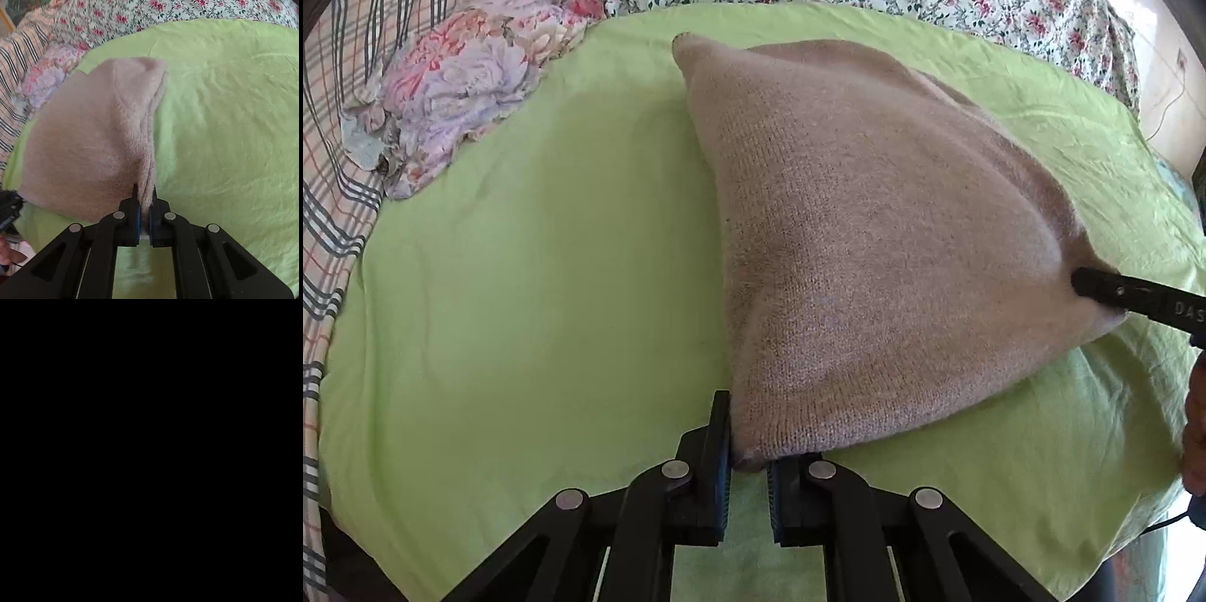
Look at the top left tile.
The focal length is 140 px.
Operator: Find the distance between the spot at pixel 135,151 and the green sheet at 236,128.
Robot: About 10.9 centimetres
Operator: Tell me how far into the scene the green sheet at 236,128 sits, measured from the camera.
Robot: About 13.0 centimetres
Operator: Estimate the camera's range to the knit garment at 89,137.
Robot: About 14.7 centimetres
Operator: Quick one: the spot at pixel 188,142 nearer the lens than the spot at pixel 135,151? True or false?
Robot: False
